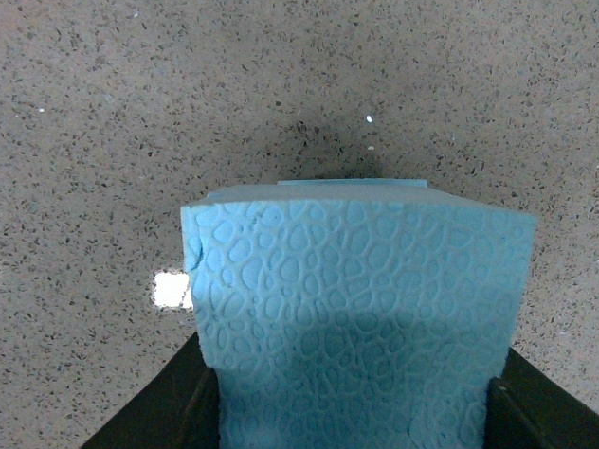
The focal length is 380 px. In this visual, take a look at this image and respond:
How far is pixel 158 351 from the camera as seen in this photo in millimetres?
203

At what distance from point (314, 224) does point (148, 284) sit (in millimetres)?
162

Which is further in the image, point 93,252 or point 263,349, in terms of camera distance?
point 93,252

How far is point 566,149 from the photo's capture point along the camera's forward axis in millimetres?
215

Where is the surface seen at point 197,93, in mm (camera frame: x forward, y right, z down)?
(196, -53, -68)

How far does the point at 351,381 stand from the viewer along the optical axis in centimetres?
6.8

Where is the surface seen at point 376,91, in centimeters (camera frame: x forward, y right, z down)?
(20.3, 4.1, -7.1)

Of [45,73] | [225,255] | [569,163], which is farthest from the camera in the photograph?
[569,163]

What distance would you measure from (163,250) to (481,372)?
0.552ft

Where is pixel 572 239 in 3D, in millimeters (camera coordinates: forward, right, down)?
(218, 159, 9)

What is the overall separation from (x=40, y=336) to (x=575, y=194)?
30.7 centimetres

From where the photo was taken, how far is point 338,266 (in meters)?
0.07

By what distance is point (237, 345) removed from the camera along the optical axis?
0.07 meters

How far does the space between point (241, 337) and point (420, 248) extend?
3.6 centimetres

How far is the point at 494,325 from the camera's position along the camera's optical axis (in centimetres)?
6.8

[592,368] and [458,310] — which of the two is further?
[592,368]

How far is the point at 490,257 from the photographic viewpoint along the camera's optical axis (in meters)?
0.07

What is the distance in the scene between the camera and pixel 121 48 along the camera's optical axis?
0.19m

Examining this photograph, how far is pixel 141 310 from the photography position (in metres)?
0.20

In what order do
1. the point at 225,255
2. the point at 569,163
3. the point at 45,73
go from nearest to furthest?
the point at 225,255 → the point at 45,73 → the point at 569,163

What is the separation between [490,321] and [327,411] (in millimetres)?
34

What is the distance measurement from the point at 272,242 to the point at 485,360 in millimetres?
45

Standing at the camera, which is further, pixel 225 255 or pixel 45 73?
pixel 45 73
